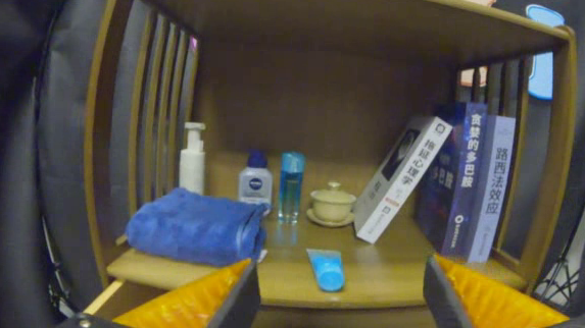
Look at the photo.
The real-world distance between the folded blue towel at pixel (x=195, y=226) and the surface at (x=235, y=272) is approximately 0.274 metres.
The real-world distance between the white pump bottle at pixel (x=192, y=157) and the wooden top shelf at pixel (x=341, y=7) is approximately 0.364 metres.
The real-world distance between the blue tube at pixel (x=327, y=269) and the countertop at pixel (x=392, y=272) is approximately 0.112 metres.
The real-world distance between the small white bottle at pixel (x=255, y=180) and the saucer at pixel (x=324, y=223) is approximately 0.148 metres.
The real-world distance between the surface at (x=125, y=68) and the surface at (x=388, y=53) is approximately 0.559 metres.
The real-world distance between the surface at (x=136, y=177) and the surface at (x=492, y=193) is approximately 0.489 metres.
